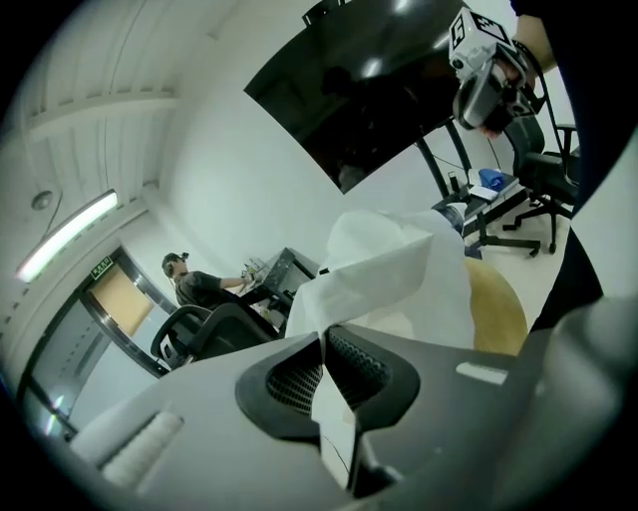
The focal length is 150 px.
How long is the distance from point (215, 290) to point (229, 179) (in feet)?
3.364

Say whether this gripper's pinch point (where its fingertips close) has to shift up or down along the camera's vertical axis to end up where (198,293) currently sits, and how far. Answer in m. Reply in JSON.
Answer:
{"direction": "down", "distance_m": 0.309}

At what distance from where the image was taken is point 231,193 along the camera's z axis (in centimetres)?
128.4

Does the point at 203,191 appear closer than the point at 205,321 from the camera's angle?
No

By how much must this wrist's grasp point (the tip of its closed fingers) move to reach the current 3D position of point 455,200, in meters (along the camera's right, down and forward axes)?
(0.685, -0.318, 0.493)

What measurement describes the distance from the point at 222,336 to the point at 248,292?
914 mm

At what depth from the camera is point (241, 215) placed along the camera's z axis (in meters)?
1.412

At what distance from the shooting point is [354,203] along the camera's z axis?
1132mm

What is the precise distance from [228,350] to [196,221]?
6.071 feet

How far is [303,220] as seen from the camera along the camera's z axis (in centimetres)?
131.2

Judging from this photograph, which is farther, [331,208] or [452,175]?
[331,208]

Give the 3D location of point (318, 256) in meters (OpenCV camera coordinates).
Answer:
(-0.026, 0.059, 1.529)

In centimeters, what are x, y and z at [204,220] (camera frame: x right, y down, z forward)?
(-142.8, -38.3, 156.0)

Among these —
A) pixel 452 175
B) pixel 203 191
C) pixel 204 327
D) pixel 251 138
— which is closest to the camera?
pixel 204 327

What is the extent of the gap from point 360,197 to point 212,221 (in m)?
1.647

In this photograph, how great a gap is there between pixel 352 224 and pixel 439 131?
3.677 feet

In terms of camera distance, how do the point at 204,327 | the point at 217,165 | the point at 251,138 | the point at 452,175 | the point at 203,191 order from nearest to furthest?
the point at 204,327
the point at 452,175
the point at 251,138
the point at 217,165
the point at 203,191

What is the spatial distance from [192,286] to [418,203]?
194.0 cm

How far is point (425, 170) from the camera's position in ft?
2.839

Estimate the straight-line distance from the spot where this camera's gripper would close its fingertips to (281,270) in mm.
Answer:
1288

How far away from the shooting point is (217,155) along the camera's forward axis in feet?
3.534

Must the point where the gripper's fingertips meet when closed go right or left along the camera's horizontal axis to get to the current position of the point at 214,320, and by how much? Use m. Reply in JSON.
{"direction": "left", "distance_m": 0.366}

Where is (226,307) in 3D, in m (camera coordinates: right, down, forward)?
(-0.331, 0.200, 0.460)

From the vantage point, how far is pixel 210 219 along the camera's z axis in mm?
1531

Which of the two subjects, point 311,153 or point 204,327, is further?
point 311,153

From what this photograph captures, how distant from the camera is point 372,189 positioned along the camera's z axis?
1.040 m

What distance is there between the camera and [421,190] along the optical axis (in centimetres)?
95.3
